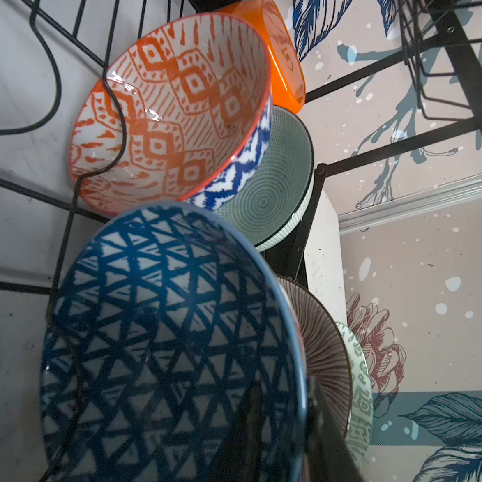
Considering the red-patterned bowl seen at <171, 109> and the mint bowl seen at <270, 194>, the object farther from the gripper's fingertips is the red-patterned bowl.
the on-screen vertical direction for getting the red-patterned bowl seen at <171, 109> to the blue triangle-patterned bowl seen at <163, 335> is down
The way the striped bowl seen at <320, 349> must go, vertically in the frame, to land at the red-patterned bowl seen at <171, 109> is up.
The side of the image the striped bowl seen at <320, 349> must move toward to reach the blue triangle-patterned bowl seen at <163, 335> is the left.
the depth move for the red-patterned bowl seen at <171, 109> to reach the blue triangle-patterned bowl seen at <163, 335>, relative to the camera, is closer
